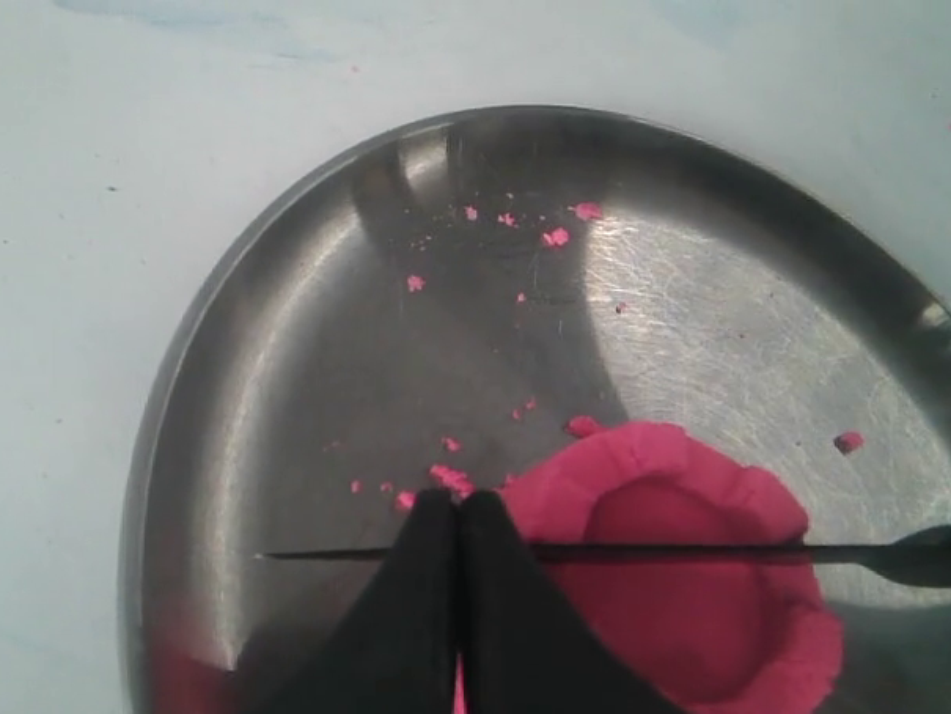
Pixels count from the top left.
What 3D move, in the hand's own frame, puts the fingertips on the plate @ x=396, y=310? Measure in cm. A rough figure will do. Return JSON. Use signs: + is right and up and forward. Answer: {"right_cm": -2, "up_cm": 1, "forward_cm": 9}
